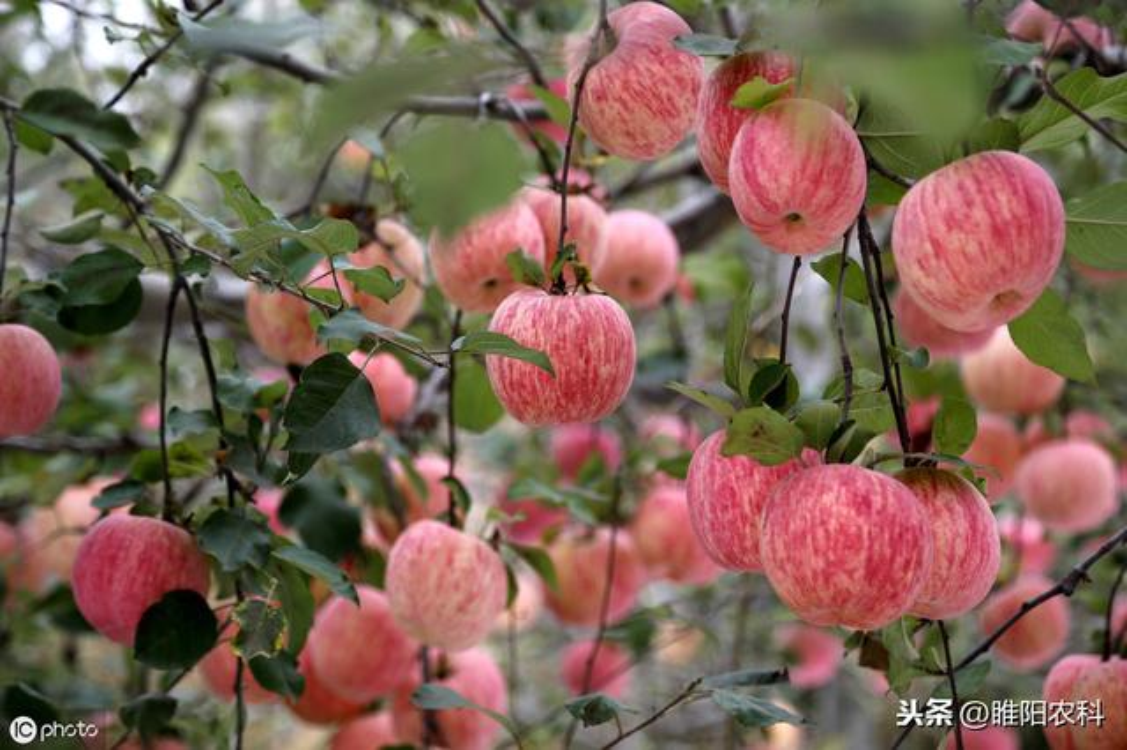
| depth order the green leaf @ column 78, row 118 vs the apple @ column 979, row 240 - farther | The green leaf |
| distance from camera to the point at column 981, row 564 | 82.2 centimeters |
| the point at column 805, row 488 z-depth | 78.5 centimeters |
| the point at column 316, row 418 range from camera | 85.8 centimeters |
| 3D dist the green leaf @ column 78, row 118 to the apple @ column 979, row 240 | 48.9 centimeters |
